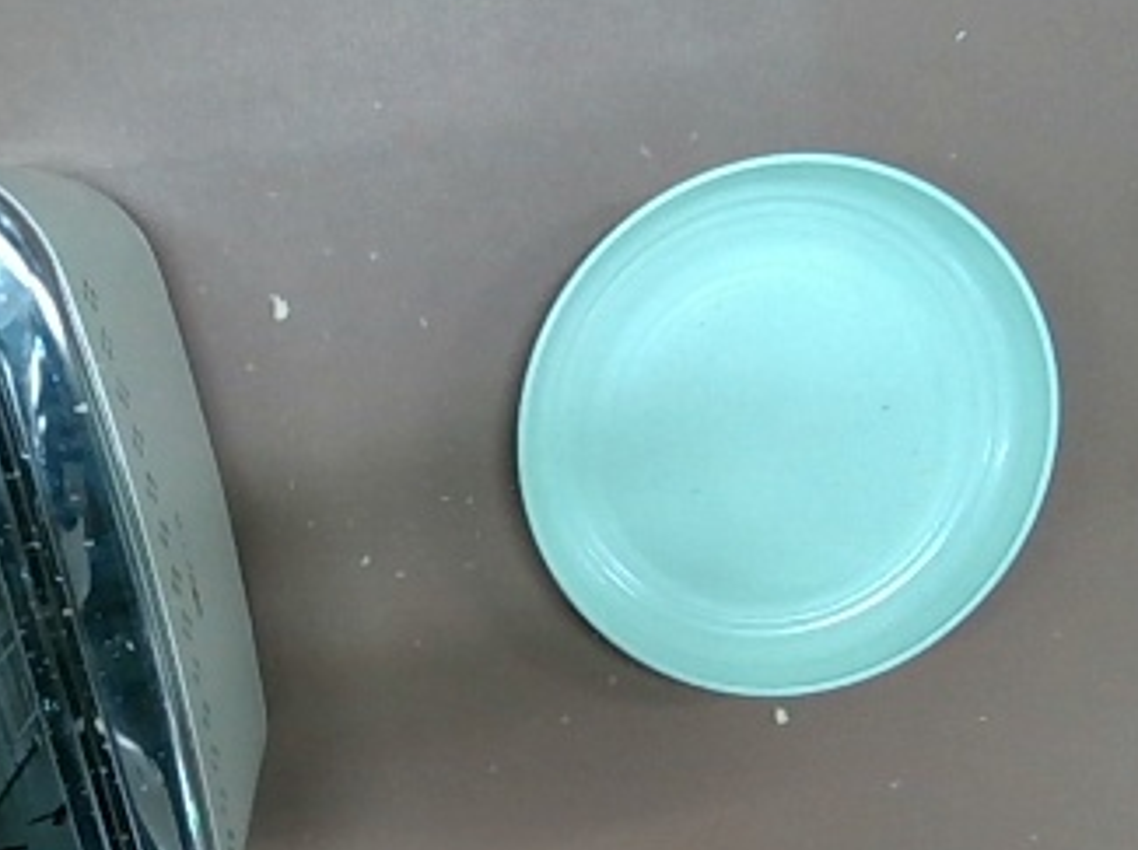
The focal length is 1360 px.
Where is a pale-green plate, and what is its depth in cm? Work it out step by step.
Pixel: (793, 421)
Edges: (516, 426), (1059, 426)
Apparent size = 1059 - 516 = 543 px
Actual size: about 20.0 cm
Depth = focal length * actual size / apparent size = 1360 * 20.0 / 543 = 50.1 cm
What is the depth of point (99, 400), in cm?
33.1
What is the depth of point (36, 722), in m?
0.362
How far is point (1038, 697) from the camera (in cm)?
54.7
